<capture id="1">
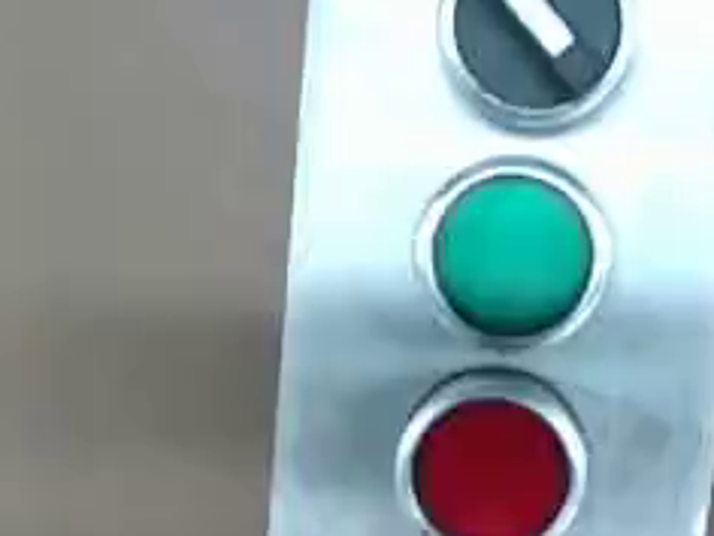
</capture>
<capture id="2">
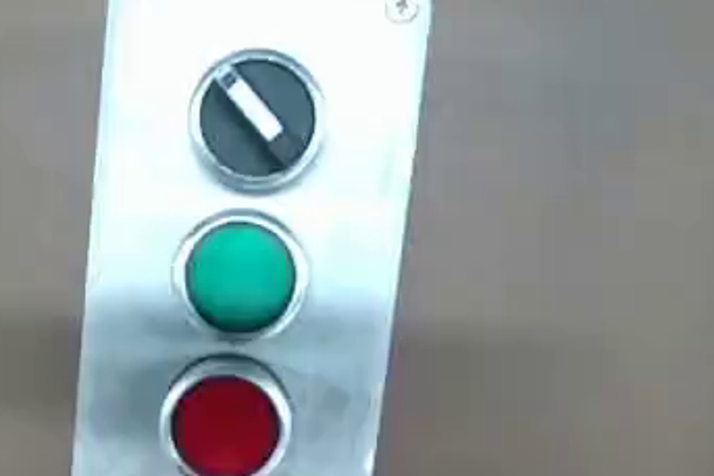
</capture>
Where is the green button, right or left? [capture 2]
left
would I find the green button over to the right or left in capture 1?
right
